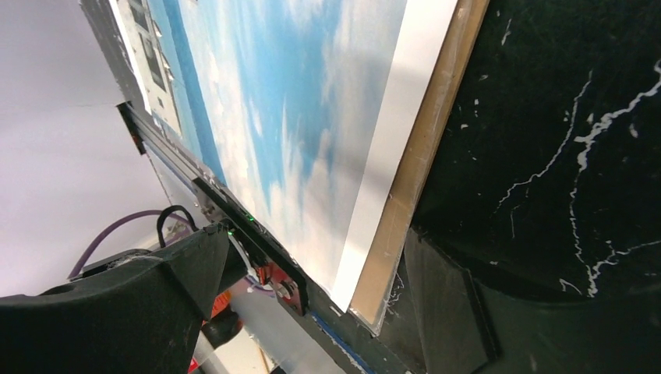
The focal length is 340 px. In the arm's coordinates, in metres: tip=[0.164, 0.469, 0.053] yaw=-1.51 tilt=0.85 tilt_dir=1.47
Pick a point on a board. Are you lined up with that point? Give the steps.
Board: pixel (413, 178)
Spot straight below the gripper: (358, 200)
Gap right in the picture ≈ 0.026 m
Gap up in the picture ≈ 0.029 m
Picture right, in the arm's axes = (cos(yaw), sin(yaw)) = (cos(-1.51), sin(-1.51)) = (0.061, -0.998)
Picture up, in the arm's axes = (-sin(yaw), cos(yaw)) = (0.998, 0.061)
Move = gap right × picture right + gap up × picture up = 0.026 × (0.061, -0.998) + 0.029 × (0.998, 0.061) = (0.031, -0.024) m
Goal = tip + move = (0.164, 0.469) + (0.031, -0.024) = (0.195, 0.445) m
Length of the move = √(0.031² + (-0.024)²) = 0.039 m
Lined up (within 0.02 m)? 0.039 ≥ 0.02, so no
